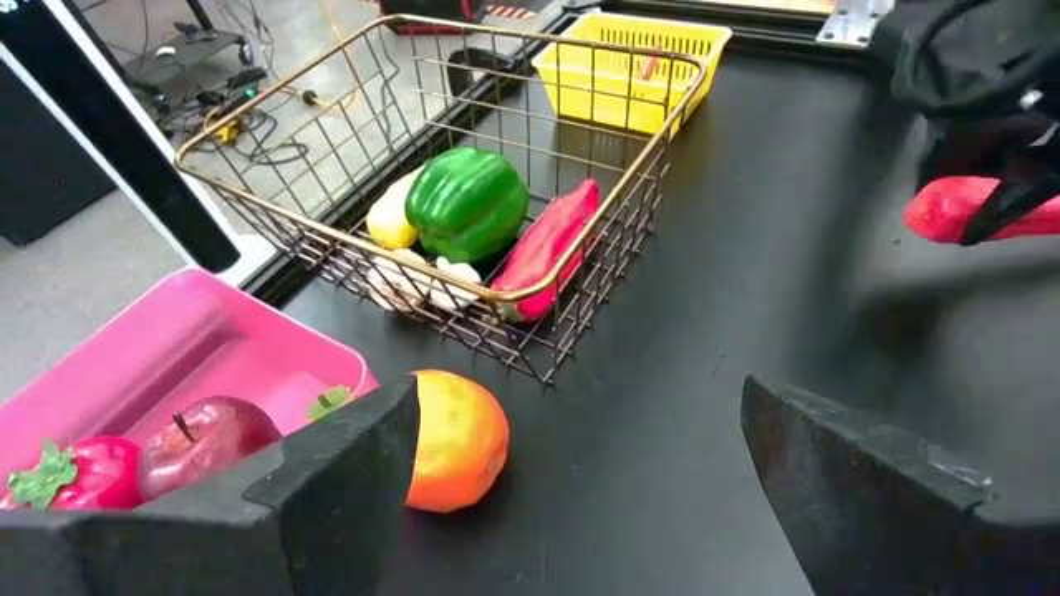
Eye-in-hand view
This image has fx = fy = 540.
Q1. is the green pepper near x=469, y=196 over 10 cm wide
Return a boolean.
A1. False

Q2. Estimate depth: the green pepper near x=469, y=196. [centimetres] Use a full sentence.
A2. The camera sees the green pepper near x=469, y=196 at a depth of 36.8 cm.

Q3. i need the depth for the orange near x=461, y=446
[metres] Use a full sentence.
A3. From the viewpoint of this photo, the orange near x=461, y=446 is 0.257 m away.

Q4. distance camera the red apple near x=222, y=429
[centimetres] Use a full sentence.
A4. The red apple near x=222, y=429 has a depth from the camera of 26.4 cm.

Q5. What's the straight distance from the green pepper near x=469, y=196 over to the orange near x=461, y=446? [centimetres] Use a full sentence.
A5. A straight line from the green pepper near x=469, y=196 to the orange near x=461, y=446 would be 18.0 cm long.

